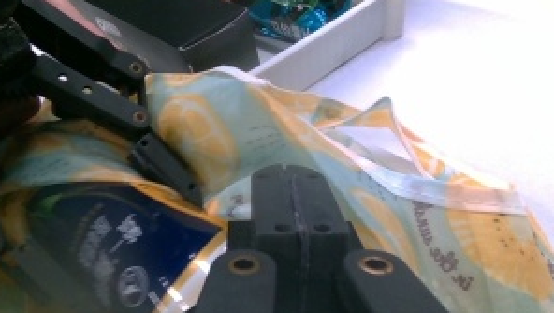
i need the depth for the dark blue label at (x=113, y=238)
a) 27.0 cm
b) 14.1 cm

b

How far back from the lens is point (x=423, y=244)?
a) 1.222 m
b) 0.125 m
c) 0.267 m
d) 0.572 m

b

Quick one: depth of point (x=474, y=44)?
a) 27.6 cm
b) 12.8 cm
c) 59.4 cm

a

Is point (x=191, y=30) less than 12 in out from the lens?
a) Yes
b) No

a

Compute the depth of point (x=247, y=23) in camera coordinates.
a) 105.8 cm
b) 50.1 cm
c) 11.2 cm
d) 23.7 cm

d

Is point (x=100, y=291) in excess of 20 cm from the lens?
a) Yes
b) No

b

